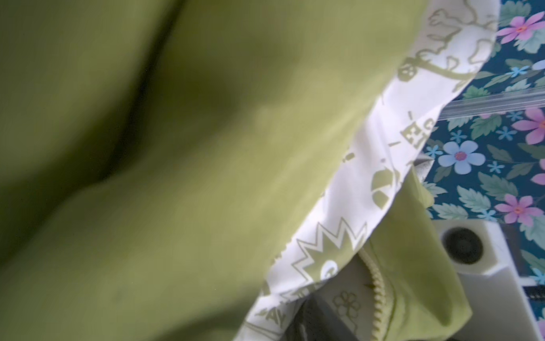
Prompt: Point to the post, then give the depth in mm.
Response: Post not visible

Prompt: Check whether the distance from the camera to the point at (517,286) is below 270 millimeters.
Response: Yes

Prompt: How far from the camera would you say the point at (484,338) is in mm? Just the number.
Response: 178

